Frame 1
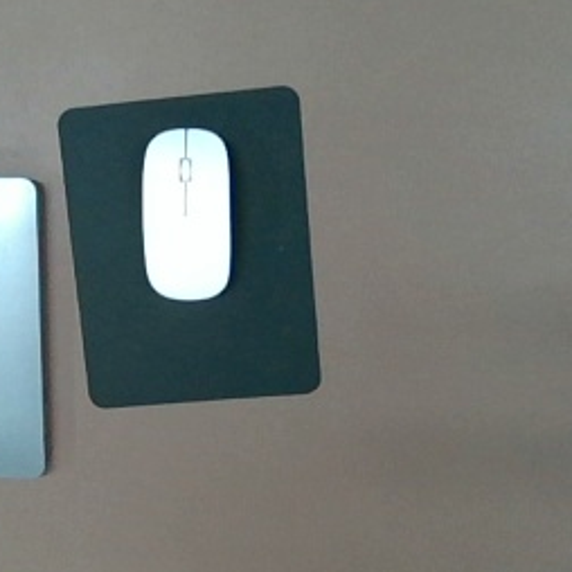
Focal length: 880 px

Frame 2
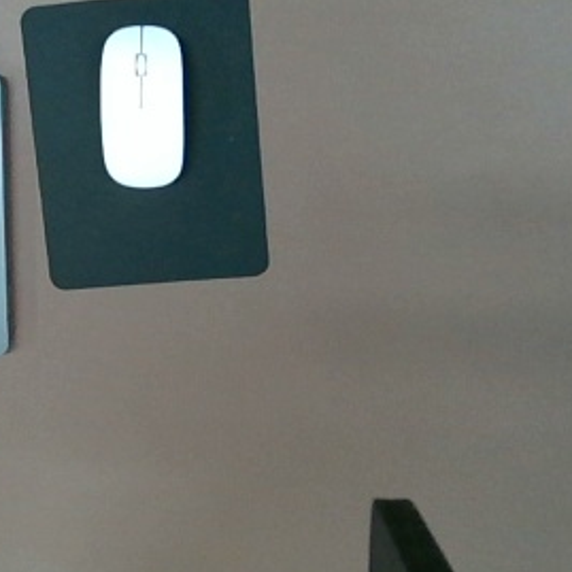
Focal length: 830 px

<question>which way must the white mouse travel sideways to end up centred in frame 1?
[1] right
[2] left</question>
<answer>1</answer>
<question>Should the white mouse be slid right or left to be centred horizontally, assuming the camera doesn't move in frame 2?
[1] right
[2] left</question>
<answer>1</answer>
